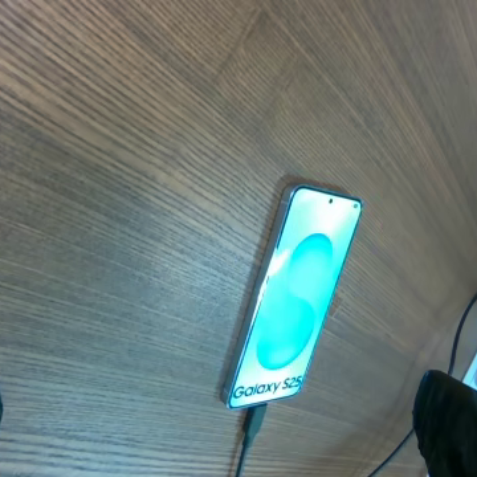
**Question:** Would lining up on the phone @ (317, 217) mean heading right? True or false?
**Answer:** True

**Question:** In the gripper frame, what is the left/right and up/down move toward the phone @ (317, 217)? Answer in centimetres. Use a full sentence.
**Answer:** To center the phone @ (317, 217) on the tool axis, the gripper moves 6.2 cm to the right and 2.9 cm down.

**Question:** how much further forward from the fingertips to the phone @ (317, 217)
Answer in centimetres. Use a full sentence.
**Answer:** Only counting the approach direction, the phone @ (317, 217) is forward of the fingertip plane by 16.5 cm.

